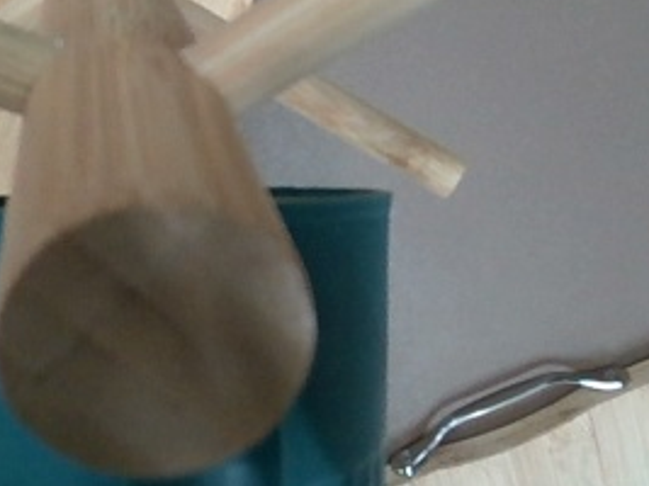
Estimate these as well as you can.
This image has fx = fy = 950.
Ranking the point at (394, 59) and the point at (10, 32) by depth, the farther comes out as the point at (394, 59).
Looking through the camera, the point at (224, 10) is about 33.6 cm away.
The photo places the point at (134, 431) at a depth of 6.9 cm.
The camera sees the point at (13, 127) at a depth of 33.7 cm.
